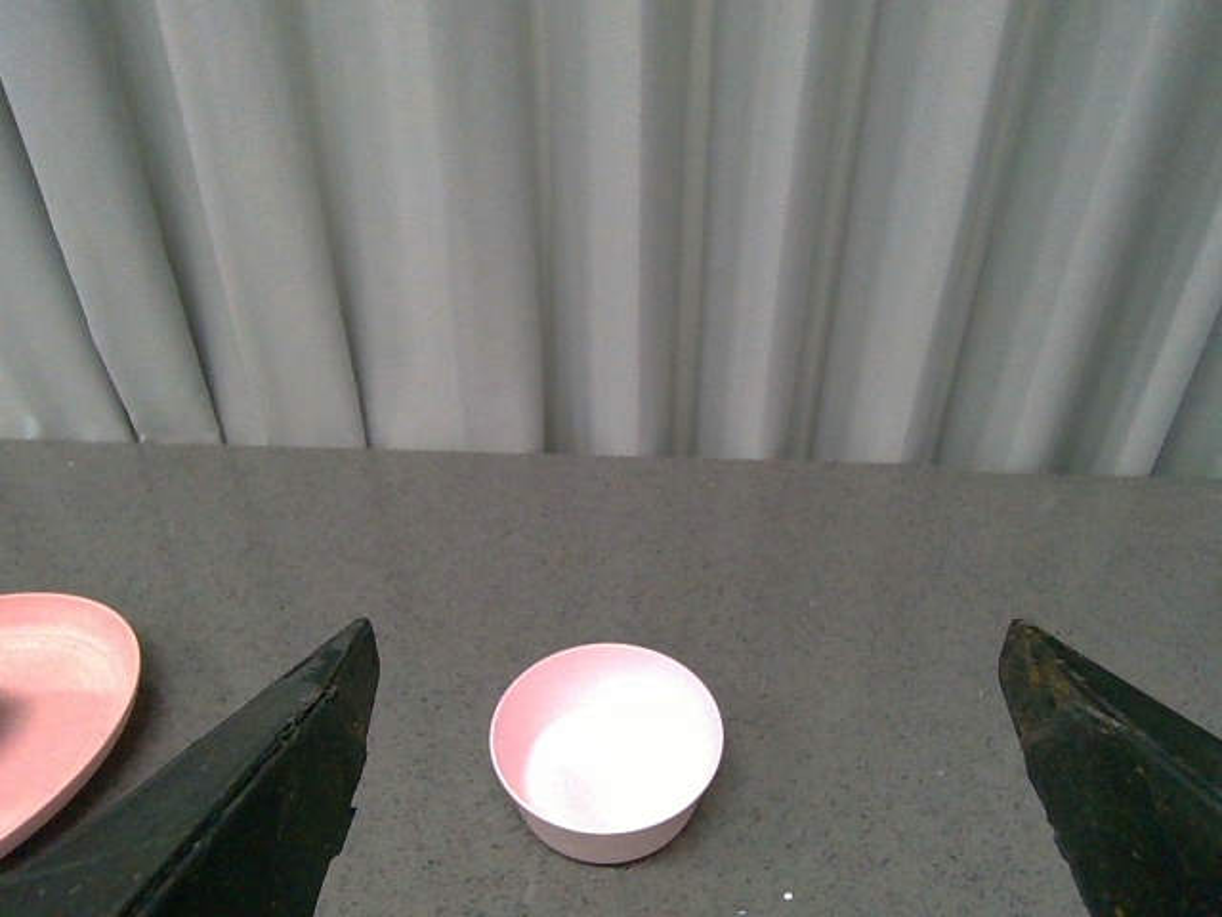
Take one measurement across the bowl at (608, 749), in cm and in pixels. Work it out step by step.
Real size ≈ 12.3 cm
Edge pixels: (550, 655), (673, 840)
Size in the image = √((673 − 550)² + (840 − 655)²) = 222 px
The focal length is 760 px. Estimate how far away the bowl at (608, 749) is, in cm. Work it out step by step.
Distance from the camera = focal length × real size / size in the image = 760 × 12.3 / 222 = 42.1 cm
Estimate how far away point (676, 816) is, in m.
0.367
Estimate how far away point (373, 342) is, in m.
0.705
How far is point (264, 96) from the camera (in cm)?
57.6
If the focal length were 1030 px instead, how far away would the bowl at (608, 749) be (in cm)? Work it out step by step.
Distance from the camera = focal length × real size / size in the image = 1030 × 12.3 / 222 = 57.1 cm
